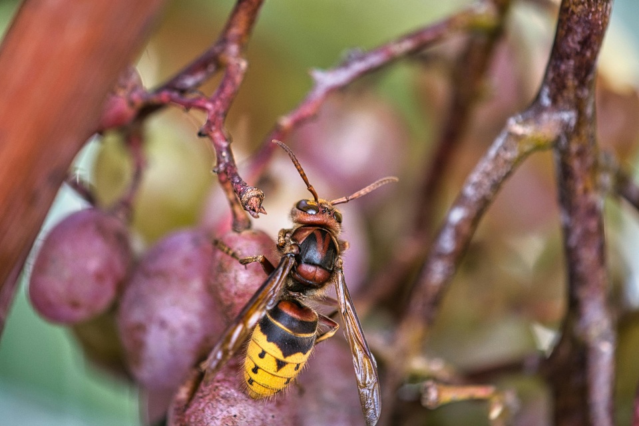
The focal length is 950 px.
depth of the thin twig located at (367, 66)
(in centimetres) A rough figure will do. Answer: about 13cm
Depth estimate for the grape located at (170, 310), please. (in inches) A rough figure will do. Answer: about 5in
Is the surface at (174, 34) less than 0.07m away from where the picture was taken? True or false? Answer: false
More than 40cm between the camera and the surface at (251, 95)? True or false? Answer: false
